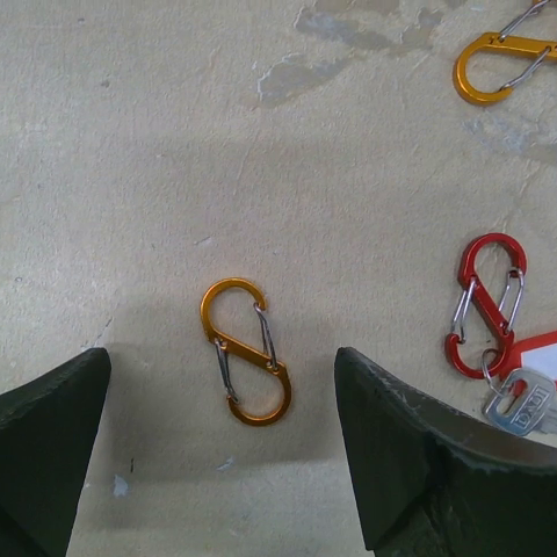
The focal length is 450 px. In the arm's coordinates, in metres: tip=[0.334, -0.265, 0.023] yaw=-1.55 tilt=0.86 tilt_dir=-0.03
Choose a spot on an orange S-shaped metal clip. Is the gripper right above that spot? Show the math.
Orange S-shaped metal clip: pixel (225, 345)
Where the gripper would land: (221, 356)
Offset right in the picture ≈ 0.002 m
Offset up in the picture ≈ 0.004 m
Picture right, in the arm's axes = (cos(yaw), sin(yaw)) = (cos(-1.55), sin(-1.55)) = (0.021, -1.000)
Picture up, in the arm's axes = (-sin(yaw), cos(yaw)) = (1.000, 0.021)
Move = offset right × picture right + offset up × picture up = 0.002 × (0.021, -1.000) + 0.004 × (1.000, 0.021) = (0.004, -0.002) m
Goal = tip + move = (0.334, -0.265) + (0.004, -0.002) = (0.338, -0.267) m
Distance to move = √(0.004² + (-0.002)²) = 0.004 m
Lined up (within 0.02 m)? 0.004 < 0.02, so yes
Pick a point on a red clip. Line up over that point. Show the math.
Red clip: pixel (476, 293)
Where the gripper would land: (221, 356)
Offset right in the picture ≈ 0.088 m
Offset up in the picture ≈ 0.022 m
Picture right, in the arm's axes = (cos(yaw), sin(yaw)) = (cos(-1.55), sin(-1.55)) = (0.021, -1.000)
Picture up, in the arm's axes = (-sin(yaw), cos(yaw)) = (1.000, 0.021)
Move = offset right × picture right + offset up × picture up = 0.088 × (0.021, -1.000) + 0.022 × (1.000, 0.021) = (0.024, -0.088) m
Goal = tip + move = (0.334, -0.265) + (0.024, -0.088) = (0.358, -0.353) m
Distance to move = √(0.024² + (-0.088)²) = 0.091 m
Already lined up (within 0.02 m)? 0.091 ≥ 0.02, so no
